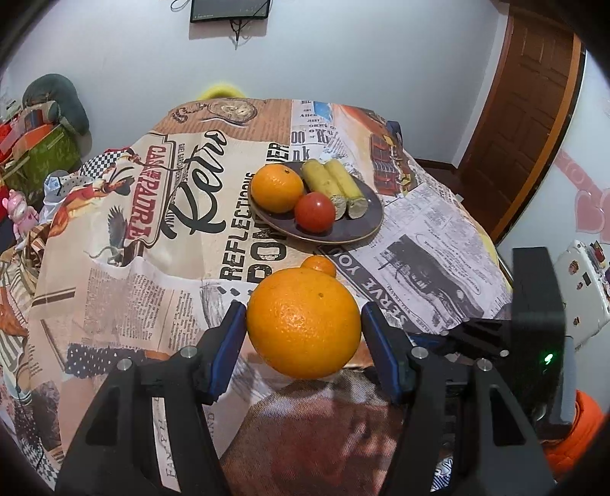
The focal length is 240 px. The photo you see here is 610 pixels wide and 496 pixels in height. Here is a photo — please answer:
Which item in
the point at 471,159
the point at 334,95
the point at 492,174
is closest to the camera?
the point at 334,95

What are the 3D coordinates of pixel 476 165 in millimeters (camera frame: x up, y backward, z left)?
(741, -1655, -1575)

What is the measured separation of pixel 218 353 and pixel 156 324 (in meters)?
0.137

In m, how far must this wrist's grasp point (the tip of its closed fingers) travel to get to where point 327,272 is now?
0.100

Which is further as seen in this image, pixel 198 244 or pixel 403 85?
pixel 403 85

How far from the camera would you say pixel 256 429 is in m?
0.132

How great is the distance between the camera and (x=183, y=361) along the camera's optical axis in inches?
2.68

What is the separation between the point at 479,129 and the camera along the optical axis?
1489 mm

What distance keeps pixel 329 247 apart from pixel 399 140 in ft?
4.699

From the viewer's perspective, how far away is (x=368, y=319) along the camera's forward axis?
0.344ft

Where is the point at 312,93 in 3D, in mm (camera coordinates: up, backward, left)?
(920, -1201, -39)

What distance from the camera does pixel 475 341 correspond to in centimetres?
14.3

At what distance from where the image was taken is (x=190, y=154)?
14.73 inches

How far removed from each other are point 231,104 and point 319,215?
1.582 ft

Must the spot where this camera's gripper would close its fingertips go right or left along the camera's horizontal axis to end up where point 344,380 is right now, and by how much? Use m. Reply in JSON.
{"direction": "right", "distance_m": 0.032}

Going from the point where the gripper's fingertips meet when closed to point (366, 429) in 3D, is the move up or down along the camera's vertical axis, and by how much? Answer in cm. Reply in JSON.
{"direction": "down", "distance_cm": 10.9}

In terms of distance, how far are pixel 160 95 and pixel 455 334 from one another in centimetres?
150.9

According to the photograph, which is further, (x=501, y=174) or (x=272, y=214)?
(x=501, y=174)

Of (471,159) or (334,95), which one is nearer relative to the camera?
(334,95)

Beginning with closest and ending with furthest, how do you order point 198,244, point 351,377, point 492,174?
point 351,377 < point 198,244 < point 492,174

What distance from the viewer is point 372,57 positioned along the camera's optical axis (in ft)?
3.490

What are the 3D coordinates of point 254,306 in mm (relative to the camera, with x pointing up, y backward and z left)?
(-29, -110, 25)

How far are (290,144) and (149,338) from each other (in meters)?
0.439

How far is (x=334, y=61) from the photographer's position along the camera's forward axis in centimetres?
105.8

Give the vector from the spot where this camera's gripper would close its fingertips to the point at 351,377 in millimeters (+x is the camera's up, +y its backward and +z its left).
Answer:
(-75, -42, -38)

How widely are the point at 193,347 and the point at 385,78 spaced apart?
1690 mm

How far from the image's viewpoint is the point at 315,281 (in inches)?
4.54
